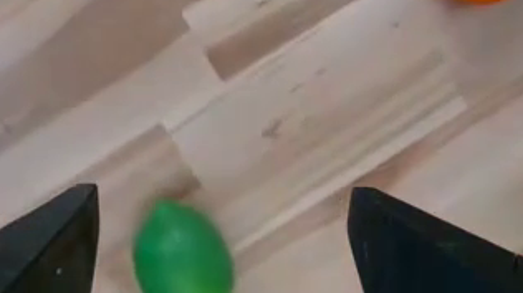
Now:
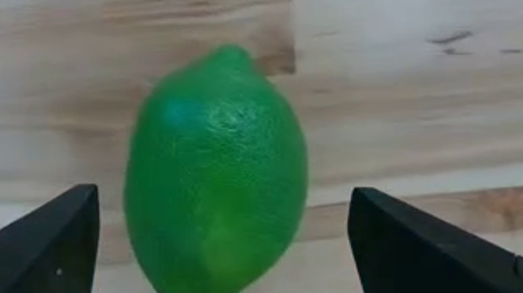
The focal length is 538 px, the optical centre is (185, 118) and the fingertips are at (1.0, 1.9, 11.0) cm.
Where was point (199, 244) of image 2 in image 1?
out of view
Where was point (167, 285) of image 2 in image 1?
out of view
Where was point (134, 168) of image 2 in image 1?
[143, 280]
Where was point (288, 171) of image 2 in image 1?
[214, 251]
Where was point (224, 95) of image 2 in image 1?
[166, 234]
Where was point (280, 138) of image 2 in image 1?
[201, 237]
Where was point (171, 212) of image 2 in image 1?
out of view
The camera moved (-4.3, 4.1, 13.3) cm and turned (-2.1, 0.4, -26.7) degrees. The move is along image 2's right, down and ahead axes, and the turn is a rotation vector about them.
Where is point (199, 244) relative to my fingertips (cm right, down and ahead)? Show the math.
Same point in image 1: out of view, so can't triangulate
Depth ≈ 12.8 cm
Right of the camera = (x − centre x) × depth ÷ focal length = (199 − 185) × 12.8 ÷ 538 = 0.3 cm
Down from the camera = (y − centre y) × depth ÷ focal length = (244 − 118) × 12.8 ÷ 538 = 3.0 cm
From the fingertips = (right, down, depth) − fingertips = (0.3, 3.0, 12.8) − (1.0, 1.9, 11.0) = (-0.7, 1.1, 1.8) cm
Between the fingers? maybe
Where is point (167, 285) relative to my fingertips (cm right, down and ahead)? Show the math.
Same point in image 1: out of view, so can't triangulate
Depth ≈ 13.5 cm
Right of the camera = (x − centre x) × depth ÷ focal length = (167 − 185) × 13.5 ÷ 538 = -0.5 cm
Down from the camera = (y − centre y) × depth ÷ focal length = (285 − 118) × 13.5 ÷ 538 = 4.2 cm
From the fingertips = (right, down, depth) − fingertips = (-0.5, 4.2, 13.5) − (1.0, 1.9, 11.0) = (-1.5, 2.3, 2.5) cm
Between the fingers? no
